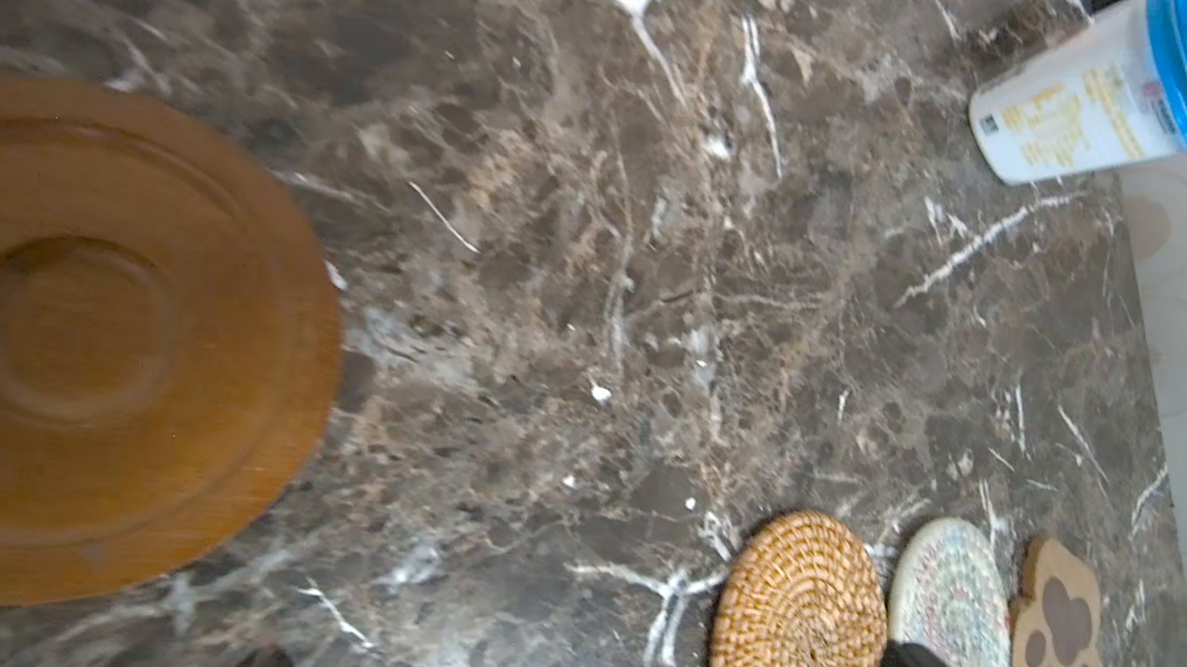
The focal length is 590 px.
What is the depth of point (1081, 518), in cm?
39.7
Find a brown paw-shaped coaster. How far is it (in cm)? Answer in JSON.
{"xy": [1056, 617], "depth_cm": 35.4}
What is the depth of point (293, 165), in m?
0.167
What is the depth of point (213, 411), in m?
0.144
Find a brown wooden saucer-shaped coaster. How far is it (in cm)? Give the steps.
Position in the image: (50, 301)
Opposite edges: (48, 80), (48, 600)
Apparent span = 600 - 80 = 520 px
True span ≈ 10.7 cm
Distance = focal length * true span / apparent span = 590 * 10.7 / 520 = 12.1 cm
